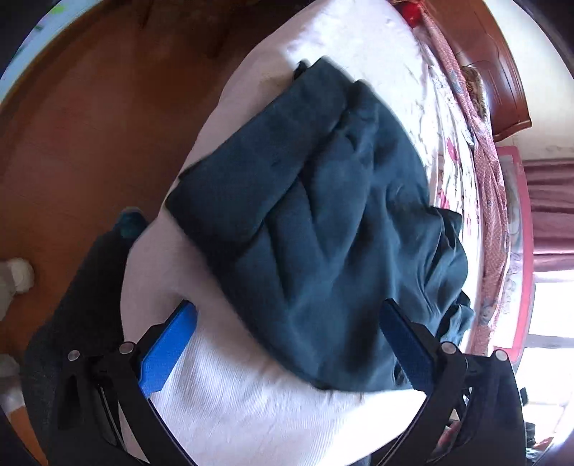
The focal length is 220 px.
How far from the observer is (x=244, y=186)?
7.6 cm

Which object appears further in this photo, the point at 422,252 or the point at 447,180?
the point at 447,180

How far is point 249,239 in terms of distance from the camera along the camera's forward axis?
0.261 ft

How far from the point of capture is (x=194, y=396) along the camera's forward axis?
0.303ft

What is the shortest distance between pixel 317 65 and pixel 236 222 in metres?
0.09

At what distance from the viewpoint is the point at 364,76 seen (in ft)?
0.62

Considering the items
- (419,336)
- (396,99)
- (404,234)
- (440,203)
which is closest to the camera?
(419,336)

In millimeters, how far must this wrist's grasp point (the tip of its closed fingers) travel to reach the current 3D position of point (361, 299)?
49

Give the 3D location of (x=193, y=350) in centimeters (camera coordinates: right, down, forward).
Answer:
(-4.7, 5.7, 9.6)

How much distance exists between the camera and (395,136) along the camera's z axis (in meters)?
0.13

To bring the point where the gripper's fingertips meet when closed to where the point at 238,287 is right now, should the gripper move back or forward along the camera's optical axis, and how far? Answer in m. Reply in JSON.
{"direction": "back", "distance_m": 0.049}

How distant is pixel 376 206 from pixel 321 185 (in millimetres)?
70

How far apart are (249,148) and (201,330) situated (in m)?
0.09

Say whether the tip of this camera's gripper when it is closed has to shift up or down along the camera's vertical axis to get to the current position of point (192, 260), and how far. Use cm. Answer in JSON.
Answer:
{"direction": "up", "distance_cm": 2.5}

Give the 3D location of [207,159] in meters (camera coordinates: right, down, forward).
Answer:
(-0.028, -0.028, 0.071)

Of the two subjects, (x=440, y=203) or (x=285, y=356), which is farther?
(x=440, y=203)

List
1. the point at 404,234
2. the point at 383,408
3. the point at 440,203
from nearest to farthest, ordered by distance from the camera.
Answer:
the point at 404,234
the point at 383,408
the point at 440,203

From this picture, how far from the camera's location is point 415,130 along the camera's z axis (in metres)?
0.25

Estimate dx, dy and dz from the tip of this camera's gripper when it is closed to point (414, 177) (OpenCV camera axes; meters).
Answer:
(0.114, -0.090, 0.037)

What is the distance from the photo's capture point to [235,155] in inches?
2.93

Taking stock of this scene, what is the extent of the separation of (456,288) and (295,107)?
287 mm

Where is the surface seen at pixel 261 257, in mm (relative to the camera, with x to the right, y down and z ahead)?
(-9, 7, 82)

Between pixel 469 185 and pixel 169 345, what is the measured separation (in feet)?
2.59

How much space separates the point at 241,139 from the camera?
75 mm

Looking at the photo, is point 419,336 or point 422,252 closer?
point 419,336

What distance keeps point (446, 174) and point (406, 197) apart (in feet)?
0.88

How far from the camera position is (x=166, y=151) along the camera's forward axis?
52.9 cm
